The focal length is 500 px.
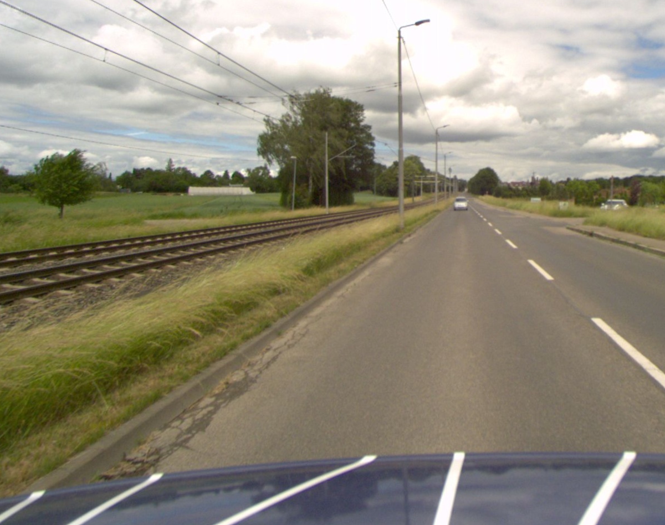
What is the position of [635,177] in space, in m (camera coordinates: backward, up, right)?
(-57.59, 10.62, 39.21)

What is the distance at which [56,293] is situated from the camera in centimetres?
1041

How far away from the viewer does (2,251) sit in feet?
60.3

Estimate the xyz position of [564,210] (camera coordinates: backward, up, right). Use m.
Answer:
(-36.97, 3.95, 18.46)

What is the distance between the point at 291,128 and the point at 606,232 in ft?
189

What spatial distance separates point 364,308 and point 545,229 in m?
18.8

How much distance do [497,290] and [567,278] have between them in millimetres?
1891

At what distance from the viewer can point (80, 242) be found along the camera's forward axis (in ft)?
72.0

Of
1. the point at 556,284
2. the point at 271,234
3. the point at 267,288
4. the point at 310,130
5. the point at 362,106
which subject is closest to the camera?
the point at 267,288

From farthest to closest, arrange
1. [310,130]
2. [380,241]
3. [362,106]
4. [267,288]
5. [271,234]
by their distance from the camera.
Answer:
[362,106], [310,130], [271,234], [380,241], [267,288]

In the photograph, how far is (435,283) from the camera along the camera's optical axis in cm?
972

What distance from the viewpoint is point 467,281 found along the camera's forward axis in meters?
9.66

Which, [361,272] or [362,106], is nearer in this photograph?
[361,272]

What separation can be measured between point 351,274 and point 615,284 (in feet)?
17.0

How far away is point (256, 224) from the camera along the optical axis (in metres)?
31.0

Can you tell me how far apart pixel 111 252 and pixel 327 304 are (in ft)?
35.0

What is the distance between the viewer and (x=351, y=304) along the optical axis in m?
8.33

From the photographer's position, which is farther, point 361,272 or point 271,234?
point 271,234

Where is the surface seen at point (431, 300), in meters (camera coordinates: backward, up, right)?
(-8.21, -0.63, 1.67)

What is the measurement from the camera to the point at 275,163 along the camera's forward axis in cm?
7103

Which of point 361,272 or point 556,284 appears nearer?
point 556,284

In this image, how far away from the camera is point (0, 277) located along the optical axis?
13178 millimetres

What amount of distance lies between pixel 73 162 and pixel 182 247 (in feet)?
69.3
